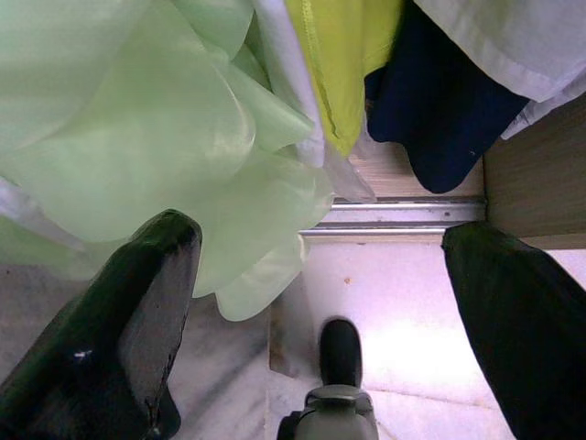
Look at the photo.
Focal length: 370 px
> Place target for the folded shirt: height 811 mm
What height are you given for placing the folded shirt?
The given height is 811 mm.
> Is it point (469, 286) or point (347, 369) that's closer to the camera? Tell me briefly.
It looks like point (469, 286) is nearer.
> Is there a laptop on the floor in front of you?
No, there isn't.
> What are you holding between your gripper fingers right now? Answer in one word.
Nothing
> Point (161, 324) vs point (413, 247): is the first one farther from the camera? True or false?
False
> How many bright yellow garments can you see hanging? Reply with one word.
One
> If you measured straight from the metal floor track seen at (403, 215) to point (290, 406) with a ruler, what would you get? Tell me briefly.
Around 380 mm, point to point.
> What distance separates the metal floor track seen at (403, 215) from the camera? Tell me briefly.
About 573 mm.
